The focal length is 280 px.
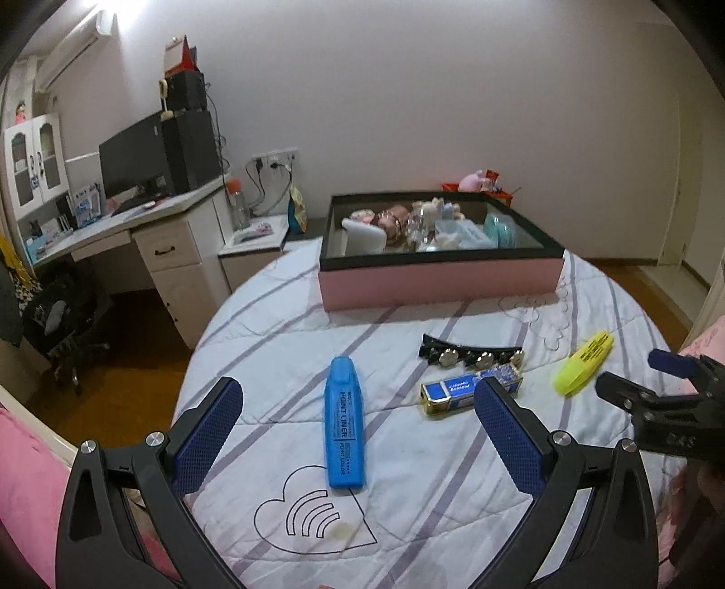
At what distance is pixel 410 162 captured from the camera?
1.277m

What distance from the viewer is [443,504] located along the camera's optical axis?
0.120 meters

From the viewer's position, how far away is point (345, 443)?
0.502ft

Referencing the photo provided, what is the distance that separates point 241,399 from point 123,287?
2.391 metres

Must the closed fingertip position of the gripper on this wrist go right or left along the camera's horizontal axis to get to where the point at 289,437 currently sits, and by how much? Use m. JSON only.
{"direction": "left", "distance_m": 0.044}

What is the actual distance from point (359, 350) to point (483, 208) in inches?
14.39

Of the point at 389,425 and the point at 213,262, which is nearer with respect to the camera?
the point at 389,425

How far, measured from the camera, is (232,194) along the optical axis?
118.5cm

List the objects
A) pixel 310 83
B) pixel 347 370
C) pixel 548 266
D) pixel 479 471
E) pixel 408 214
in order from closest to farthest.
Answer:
1. pixel 479 471
2. pixel 347 370
3. pixel 548 266
4. pixel 408 214
5. pixel 310 83

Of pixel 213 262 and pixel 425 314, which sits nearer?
pixel 425 314

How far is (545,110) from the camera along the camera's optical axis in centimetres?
105.1

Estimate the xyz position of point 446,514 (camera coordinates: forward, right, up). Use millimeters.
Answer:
(114, 50, -120)

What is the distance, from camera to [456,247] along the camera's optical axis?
0.281 metres

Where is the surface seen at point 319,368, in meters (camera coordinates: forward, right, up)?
(0.217, -0.028, -0.056)

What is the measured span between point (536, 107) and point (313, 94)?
123.0 centimetres

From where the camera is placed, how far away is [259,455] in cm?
15.4

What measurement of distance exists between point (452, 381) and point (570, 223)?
78.60 inches

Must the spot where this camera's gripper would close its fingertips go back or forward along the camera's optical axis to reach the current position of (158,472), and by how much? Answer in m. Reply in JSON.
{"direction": "back", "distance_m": 0.083}

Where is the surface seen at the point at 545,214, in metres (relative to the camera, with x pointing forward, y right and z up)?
(1.433, 1.219, 0.534)

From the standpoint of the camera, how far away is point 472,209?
1.446 feet

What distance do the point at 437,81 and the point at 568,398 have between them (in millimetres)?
1449

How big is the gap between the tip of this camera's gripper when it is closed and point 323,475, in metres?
0.075

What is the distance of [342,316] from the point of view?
0.889 feet

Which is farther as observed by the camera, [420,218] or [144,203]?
[144,203]

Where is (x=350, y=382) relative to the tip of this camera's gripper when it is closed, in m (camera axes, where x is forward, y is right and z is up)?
(0.062, -0.003, -0.025)

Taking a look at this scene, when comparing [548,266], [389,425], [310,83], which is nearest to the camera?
[389,425]

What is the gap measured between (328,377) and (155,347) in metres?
1.560
